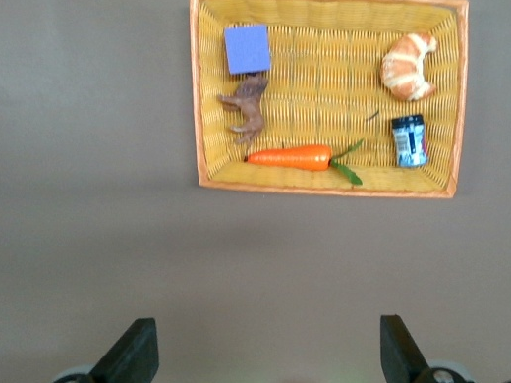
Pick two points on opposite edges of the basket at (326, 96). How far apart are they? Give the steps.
True size: about 39.4 cm
Edge pixels: (192, 88), (464, 98)
Size in the image = sqrt((464 - 192)^2 + (98 - 88)^2) = 272 px
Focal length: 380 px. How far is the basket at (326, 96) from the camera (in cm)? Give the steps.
Distance from the camera = focal length * true size / size in the image = 380 * 39.4 / 272 = 55.0 cm
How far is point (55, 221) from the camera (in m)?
0.649
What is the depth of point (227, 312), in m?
0.675
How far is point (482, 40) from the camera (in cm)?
59.3
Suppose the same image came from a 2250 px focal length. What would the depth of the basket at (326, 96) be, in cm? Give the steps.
Distance from the camera = focal length * true size / size in the image = 2250 * 39.4 / 272 = 325.9 cm
